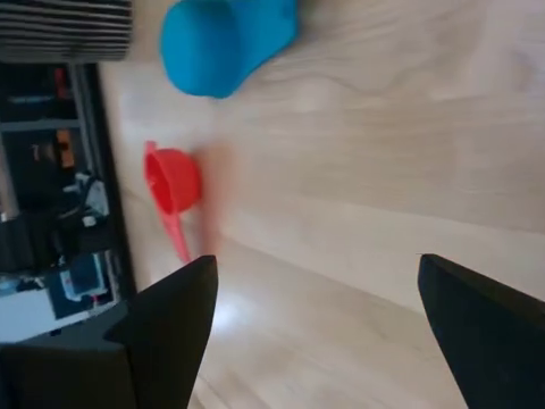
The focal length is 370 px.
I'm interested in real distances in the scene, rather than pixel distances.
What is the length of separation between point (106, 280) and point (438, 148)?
8.875ft

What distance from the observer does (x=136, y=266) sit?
55.9 centimetres

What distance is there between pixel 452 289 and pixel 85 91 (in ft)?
1.84

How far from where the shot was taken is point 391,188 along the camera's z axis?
0.17m

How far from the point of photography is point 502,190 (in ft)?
0.42

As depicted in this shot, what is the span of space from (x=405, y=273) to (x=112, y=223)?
1.592 ft

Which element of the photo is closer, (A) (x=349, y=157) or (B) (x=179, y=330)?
(B) (x=179, y=330)

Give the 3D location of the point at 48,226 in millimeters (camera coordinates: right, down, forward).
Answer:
(-311, 31, 513)

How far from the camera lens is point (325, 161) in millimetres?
196

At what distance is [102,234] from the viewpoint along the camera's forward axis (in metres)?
0.55

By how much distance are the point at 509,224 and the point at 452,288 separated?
0.198 ft

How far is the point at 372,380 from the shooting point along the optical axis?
199mm

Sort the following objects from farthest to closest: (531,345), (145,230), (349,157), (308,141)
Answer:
(145,230) → (308,141) → (349,157) → (531,345)

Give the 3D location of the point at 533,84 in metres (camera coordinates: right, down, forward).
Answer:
(0.083, -0.038, 0.114)

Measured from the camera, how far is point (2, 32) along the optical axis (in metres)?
0.32

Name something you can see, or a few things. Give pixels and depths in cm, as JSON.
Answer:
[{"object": "red cup", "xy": [172, 181], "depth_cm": 29.6}]

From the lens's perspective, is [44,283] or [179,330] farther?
[44,283]

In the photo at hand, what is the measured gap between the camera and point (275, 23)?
0.20 metres
